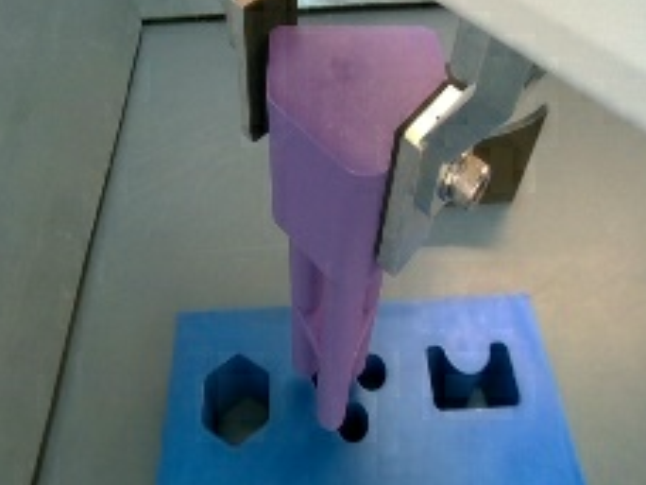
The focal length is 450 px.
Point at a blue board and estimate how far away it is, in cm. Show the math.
Location: (460, 472)
Edges: (162, 459), (573, 459)
Apparent size = 573 − 162 = 411 px
True size ≈ 22.6 cm
Depth = focal length × true size ÷ apparent size = 450 × 22.6 ÷ 411 = 24.7 cm
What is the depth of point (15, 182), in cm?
32.7
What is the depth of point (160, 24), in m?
0.528
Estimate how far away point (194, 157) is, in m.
0.421
